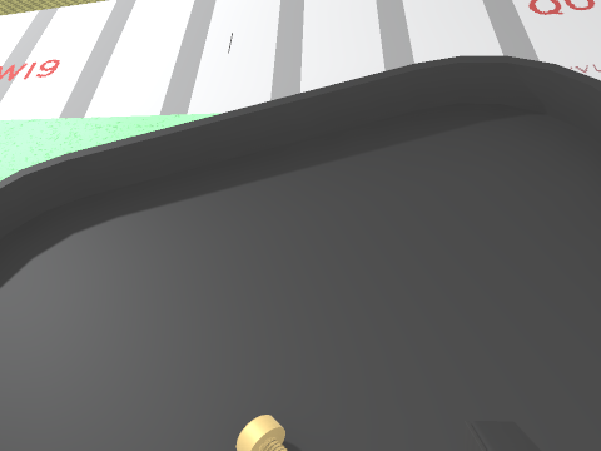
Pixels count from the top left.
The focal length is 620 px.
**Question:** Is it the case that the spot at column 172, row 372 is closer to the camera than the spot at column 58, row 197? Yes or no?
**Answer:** Yes.

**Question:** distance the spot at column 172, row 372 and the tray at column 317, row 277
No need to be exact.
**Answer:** That's roughly 51 millimeters.

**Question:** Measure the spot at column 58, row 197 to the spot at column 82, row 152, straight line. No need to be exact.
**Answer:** roughly 20 millimeters

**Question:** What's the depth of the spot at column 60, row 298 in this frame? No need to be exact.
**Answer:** The depth is 197 millimeters.

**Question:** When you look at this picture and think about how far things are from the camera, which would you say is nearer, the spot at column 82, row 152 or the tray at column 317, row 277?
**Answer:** The tray at column 317, row 277 is the nearer one.

